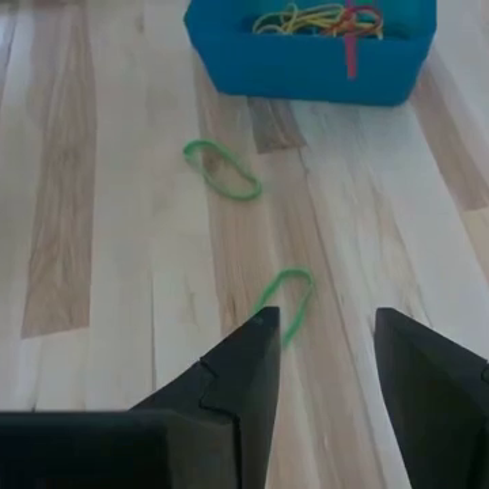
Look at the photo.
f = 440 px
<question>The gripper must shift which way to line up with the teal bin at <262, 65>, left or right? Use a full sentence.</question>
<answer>Measured against the claw, the teal bin at <262, 65> lies left.</answer>
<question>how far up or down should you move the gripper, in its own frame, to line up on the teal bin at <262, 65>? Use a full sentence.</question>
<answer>The gripper's vertical error to the teal bin at <262, 65>, expressed in its own frame, is 7cm up.</answer>
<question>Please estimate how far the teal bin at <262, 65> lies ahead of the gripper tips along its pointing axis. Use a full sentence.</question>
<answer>In the pointing direction, the distance still to close between the jaws and the teal bin at <262, 65> is 27cm.</answer>
